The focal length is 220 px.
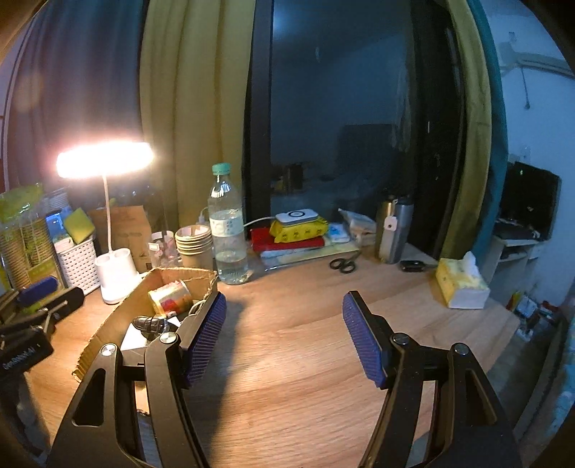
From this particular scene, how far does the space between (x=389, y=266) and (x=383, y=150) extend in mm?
589

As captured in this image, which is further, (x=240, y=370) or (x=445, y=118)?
(x=445, y=118)

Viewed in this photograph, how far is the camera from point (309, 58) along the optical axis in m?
0.57

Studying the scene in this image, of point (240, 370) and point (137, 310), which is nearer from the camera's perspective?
point (240, 370)

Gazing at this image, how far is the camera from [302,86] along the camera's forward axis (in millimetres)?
599

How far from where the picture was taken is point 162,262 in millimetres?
386

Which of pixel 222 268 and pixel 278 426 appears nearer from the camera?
pixel 278 426

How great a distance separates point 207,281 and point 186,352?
0.31 metres

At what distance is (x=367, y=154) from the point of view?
800mm

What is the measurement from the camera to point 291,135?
64.8 cm

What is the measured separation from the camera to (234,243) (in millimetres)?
404

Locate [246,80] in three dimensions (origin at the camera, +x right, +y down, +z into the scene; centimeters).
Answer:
(-9.1, -37.3, 43.4)

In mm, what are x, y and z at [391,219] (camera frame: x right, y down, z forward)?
(230, -34, 439)

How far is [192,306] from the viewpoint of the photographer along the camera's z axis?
1.091 feet

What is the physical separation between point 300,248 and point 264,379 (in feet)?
1.17

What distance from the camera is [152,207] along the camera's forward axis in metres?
0.43

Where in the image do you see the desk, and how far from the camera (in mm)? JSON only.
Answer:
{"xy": [306, 360], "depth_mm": 267}

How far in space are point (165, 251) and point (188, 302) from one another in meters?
0.12
